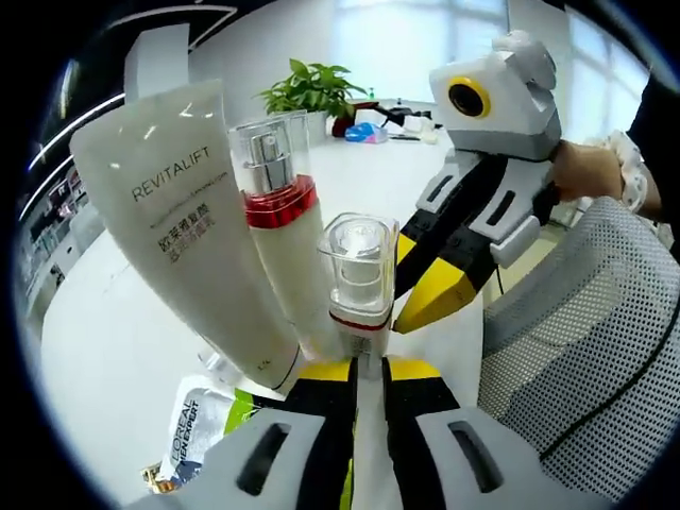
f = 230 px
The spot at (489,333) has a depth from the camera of 18.6cm.
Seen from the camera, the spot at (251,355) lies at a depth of 9.0cm.
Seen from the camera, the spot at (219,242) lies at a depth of 6.7cm.
